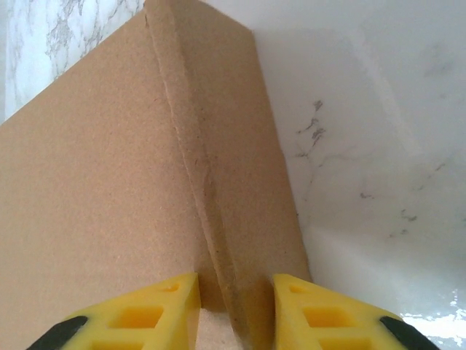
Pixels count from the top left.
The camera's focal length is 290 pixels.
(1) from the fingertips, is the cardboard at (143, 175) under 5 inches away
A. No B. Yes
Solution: B. Yes
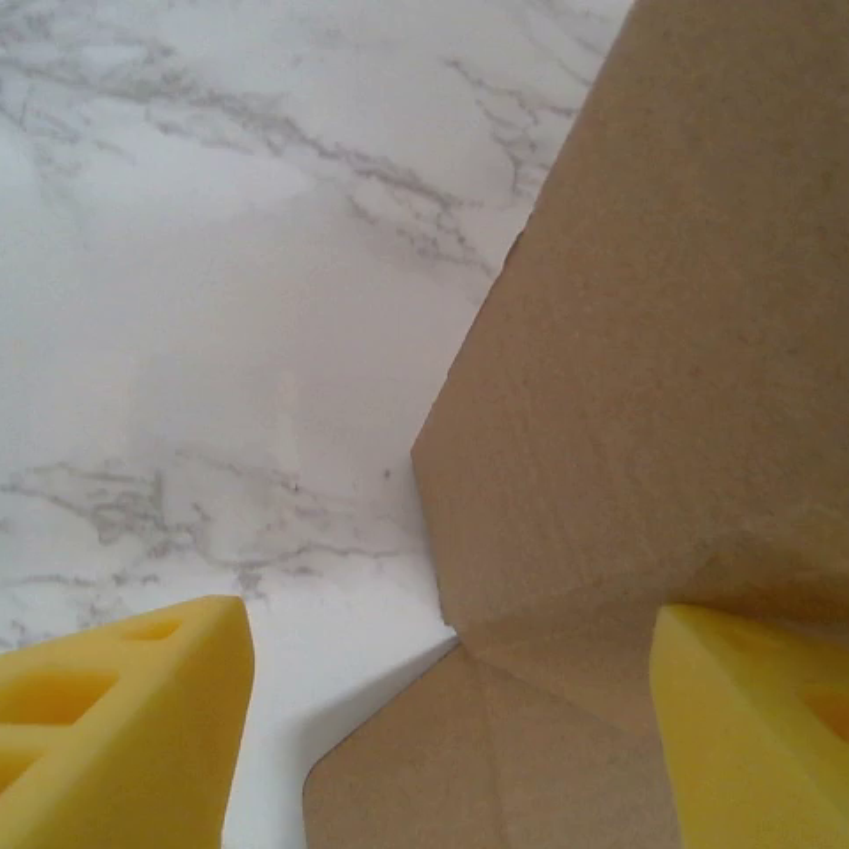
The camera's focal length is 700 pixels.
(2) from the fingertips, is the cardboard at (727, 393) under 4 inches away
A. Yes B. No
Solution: A. Yes
